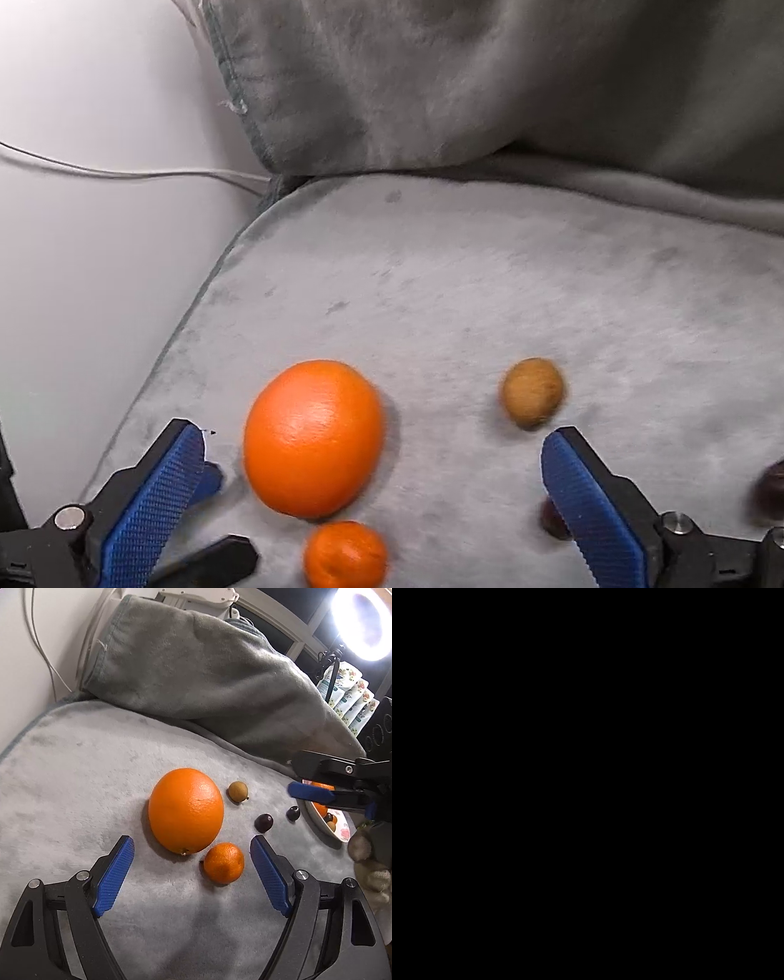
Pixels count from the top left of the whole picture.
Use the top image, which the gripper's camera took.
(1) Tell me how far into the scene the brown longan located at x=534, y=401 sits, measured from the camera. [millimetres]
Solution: 164 millimetres
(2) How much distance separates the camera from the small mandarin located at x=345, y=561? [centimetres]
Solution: 16 centimetres
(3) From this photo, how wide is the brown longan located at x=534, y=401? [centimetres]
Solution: 3 centimetres
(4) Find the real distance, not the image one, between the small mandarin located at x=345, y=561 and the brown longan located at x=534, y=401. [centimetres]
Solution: 10 centimetres
